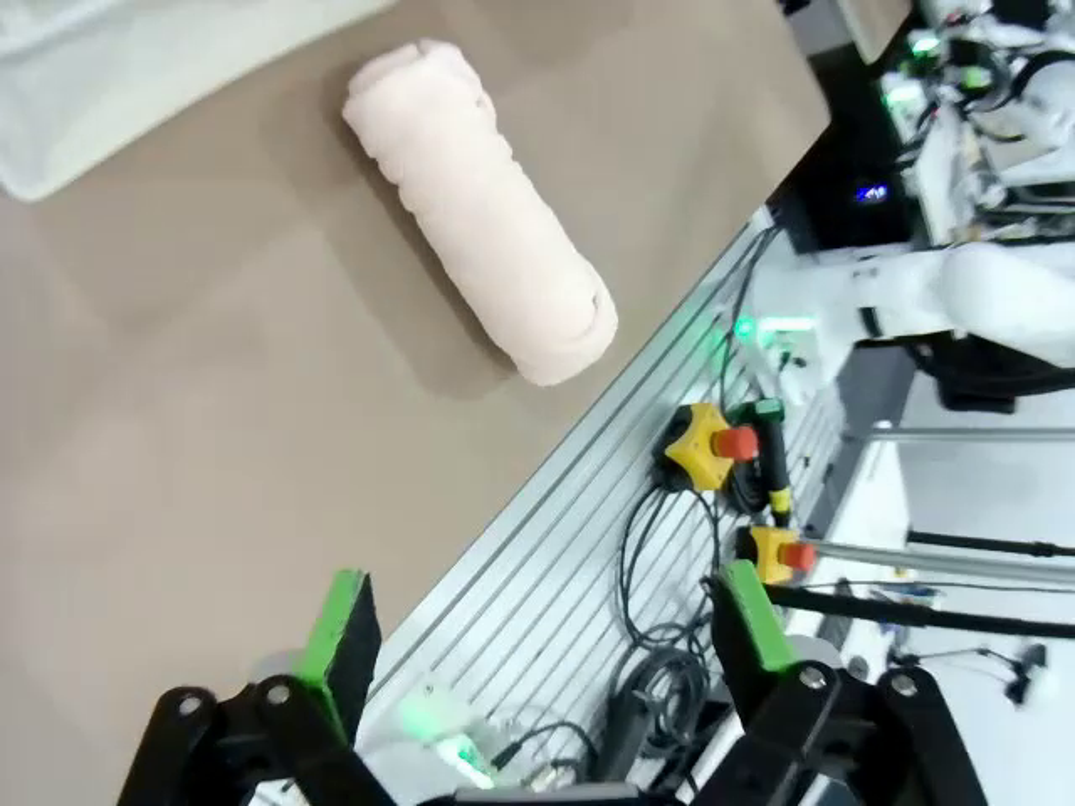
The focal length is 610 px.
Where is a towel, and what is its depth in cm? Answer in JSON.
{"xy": [420, 109], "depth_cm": 29.1}
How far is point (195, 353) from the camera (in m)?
0.278
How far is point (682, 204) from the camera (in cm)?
52.1
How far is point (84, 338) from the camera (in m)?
0.240
